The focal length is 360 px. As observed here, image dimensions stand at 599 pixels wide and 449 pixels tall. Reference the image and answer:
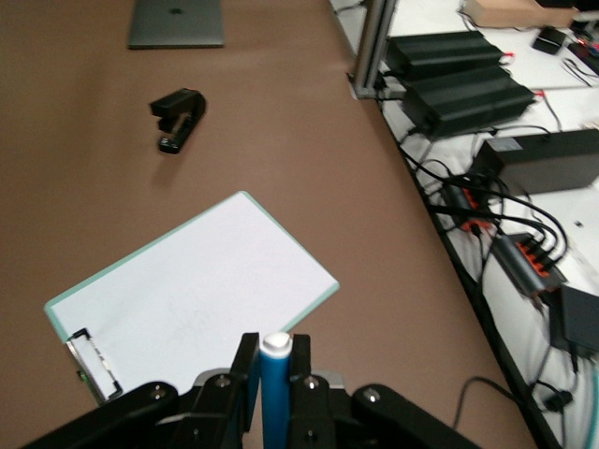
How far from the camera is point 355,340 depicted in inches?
17.98

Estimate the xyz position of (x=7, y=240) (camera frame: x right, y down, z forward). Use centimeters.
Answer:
(-40.8, 2.0, 49.6)

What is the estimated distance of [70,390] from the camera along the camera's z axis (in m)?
0.395

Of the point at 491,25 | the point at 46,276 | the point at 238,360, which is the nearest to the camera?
the point at 238,360

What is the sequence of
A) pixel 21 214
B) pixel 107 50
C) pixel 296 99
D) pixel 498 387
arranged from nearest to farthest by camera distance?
pixel 498 387 < pixel 21 214 < pixel 296 99 < pixel 107 50

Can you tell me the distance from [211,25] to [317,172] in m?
0.526

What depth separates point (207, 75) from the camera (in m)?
0.764

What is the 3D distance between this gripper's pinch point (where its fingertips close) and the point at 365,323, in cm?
32.8

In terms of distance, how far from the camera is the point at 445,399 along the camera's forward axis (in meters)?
0.423

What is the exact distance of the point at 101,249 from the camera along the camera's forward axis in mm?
501

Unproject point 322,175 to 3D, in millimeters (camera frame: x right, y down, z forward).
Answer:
(35, -87, 620)

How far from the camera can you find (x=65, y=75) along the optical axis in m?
0.725

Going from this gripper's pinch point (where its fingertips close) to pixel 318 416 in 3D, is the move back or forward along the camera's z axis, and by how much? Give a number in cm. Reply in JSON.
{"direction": "back", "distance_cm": 6.7}

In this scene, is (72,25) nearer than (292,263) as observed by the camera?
No

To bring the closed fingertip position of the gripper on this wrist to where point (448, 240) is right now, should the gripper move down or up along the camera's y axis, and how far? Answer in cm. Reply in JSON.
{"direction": "up", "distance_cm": 3.7}

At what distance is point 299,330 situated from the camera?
457 millimetres

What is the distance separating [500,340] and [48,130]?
2.606 feet

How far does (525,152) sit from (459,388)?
39.4 centimetres

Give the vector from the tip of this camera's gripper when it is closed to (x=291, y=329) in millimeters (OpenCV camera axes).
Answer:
(-2, 71, 293)

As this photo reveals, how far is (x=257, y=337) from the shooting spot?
15.5cm

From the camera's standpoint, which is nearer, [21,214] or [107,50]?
[21,214]

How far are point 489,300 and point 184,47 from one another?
2.623 ft

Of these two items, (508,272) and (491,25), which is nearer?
(508,272)

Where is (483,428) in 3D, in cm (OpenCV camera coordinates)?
(20.7, 23.1, 40.8)

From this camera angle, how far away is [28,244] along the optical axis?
1.624 ft

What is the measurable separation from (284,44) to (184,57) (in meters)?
0.238

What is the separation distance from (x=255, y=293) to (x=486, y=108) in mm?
565
